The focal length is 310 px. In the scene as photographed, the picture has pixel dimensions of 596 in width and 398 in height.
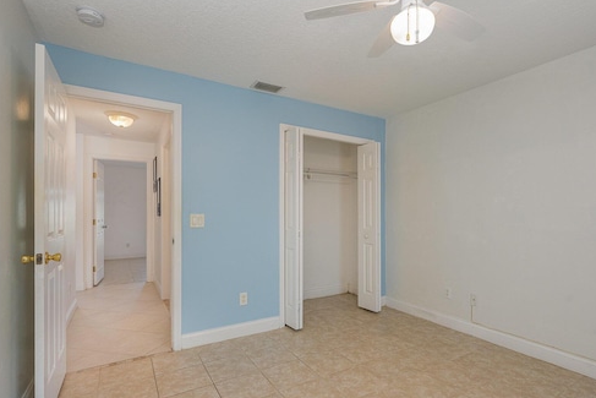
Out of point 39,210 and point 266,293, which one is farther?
point 266,293

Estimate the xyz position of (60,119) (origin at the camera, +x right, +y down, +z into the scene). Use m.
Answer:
(-1.64, -0.55, 2.28)

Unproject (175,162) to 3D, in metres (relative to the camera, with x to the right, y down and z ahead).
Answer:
(-1.10, -0.33, 2.91)

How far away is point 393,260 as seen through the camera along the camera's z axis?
13.0ft

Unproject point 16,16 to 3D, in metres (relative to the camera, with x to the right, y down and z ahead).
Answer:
(-1.60, -1.04, 1.92)

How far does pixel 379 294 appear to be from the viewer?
3733 mm

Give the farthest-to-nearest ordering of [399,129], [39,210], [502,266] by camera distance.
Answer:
[399,129]
[502,266]
[39,210]

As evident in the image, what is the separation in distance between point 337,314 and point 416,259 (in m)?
1.19

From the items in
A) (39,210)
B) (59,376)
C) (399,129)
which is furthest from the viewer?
(399,129)

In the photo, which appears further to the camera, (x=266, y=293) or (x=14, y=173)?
(x=266, y=293)

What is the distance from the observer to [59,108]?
222 centimetres

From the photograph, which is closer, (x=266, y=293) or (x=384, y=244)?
(x=266, y=293)

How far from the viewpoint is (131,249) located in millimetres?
8605

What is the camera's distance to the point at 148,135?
5139mm

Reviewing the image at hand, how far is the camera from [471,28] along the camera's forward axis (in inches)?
62.3

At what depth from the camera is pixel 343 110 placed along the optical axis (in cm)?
384

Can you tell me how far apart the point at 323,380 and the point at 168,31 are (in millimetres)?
2759

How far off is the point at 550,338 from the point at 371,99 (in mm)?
2840

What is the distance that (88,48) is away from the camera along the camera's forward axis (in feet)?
8.39

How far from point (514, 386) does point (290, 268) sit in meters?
2.15

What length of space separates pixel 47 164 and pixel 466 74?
3.24 meters

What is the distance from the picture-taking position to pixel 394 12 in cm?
193

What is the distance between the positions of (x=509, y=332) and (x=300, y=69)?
308 cm
